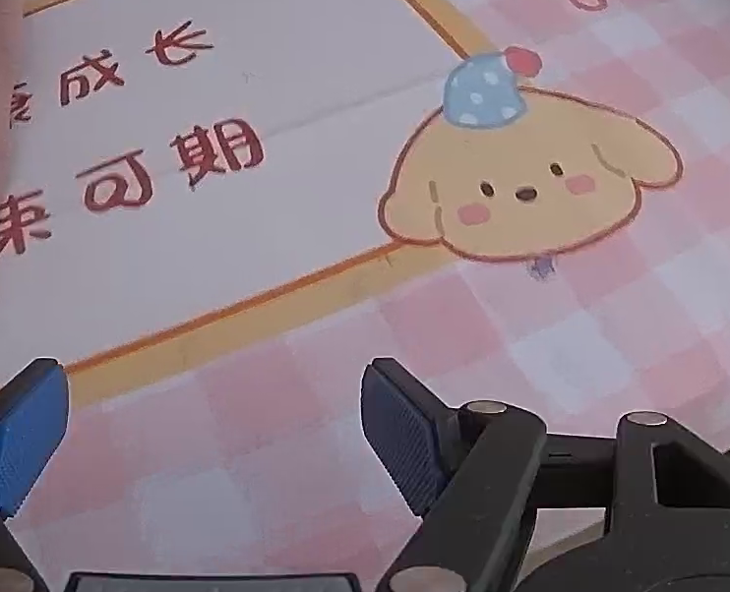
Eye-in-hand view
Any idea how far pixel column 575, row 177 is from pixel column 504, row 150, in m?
The distance is about 0.025 m.
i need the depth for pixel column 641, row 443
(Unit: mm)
The camera is 89 mm from pixel column 641, row 443.
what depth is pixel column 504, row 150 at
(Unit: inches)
About 9.2 in.
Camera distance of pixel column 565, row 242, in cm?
Looks like 21.3 cm.
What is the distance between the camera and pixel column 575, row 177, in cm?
Roughly 22.6 cm from the viewpoint.
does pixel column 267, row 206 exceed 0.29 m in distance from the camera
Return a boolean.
false
